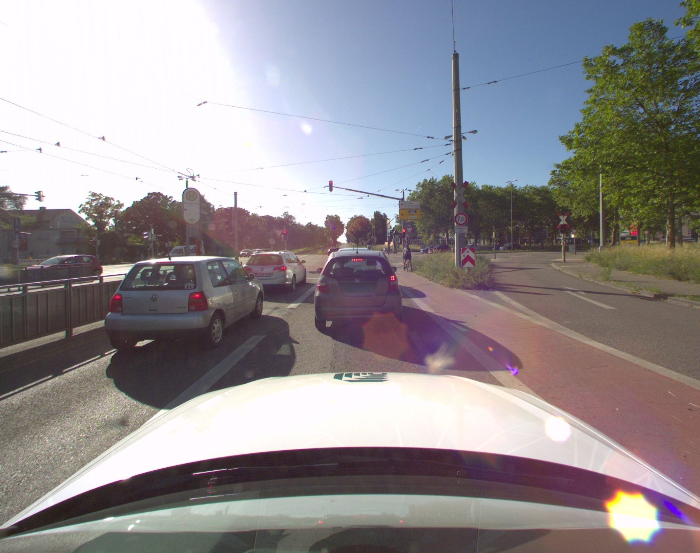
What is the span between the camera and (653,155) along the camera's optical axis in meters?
19.4

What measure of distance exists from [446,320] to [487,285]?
20.1 ft

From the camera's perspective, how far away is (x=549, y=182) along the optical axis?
155ft

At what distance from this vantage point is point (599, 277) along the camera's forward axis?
14.4 m

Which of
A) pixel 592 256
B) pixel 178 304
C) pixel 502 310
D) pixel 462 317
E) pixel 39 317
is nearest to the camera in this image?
pixel 178 304

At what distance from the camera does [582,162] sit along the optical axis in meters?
20.6

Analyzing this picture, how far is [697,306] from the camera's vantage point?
8.16 meters

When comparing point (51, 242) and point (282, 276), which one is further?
point (51, 242)

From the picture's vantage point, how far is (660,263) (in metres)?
14.0

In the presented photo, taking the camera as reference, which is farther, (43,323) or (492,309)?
(492,309)

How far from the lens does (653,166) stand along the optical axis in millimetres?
19283

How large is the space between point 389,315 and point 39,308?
5702mm

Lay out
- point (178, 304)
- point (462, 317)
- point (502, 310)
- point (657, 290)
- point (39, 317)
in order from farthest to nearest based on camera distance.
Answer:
point (657, 290) > point (502, 310) > point (462, 317) > point (39, 317) > point (178, 304)

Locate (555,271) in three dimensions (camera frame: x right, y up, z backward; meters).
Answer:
(12.07, 0.33, -19.03)

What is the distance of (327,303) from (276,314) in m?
2.35

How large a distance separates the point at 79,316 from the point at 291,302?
15.7 ft

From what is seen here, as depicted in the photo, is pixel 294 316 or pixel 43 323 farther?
pixel 294 316

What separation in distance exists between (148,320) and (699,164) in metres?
25.0

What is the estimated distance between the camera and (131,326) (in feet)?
15.5

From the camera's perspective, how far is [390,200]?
96.8 ft

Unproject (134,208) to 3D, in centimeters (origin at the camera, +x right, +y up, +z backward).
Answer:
(-4110, 1303, -6268)

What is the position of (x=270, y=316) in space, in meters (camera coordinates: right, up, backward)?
(-1.81, -0.89, -7.68)

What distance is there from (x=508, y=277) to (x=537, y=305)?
8310 mm
